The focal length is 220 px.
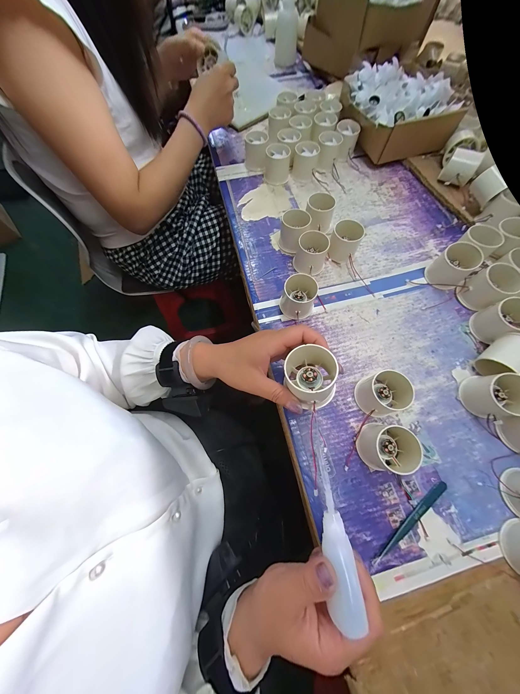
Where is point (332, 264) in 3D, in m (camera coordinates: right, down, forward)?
(0.132, -0.151, 0.403)

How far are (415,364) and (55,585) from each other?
16.99 inches

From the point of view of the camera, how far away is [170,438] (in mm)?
308

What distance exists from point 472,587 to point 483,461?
135 millimetres

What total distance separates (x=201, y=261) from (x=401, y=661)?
72.4 cm

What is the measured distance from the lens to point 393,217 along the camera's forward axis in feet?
1.455

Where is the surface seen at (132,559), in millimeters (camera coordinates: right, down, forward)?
(-103, 171, 177)

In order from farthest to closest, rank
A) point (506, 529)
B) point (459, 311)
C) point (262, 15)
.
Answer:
point (262, 15) → point (459, 311) → point (506, 529)

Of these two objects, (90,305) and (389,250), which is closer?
(389,250)

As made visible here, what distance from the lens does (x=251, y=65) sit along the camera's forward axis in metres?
0.700

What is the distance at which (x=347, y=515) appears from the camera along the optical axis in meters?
0.263

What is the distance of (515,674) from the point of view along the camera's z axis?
0.216 m

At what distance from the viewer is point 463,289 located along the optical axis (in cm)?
34.8

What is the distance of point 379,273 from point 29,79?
0.563m

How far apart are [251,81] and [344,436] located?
99.7 cm

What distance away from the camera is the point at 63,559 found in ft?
0.485

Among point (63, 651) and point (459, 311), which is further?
point (459, 311)

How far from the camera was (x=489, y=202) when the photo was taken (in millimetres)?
394

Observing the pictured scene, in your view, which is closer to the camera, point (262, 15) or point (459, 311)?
point (459, 311)

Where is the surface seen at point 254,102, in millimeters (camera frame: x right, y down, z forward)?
(-14, -681, 614)

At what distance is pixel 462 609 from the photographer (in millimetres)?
234

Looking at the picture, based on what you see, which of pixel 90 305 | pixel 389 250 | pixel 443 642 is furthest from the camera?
pixel 90 305

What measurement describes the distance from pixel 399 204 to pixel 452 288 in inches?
8.80
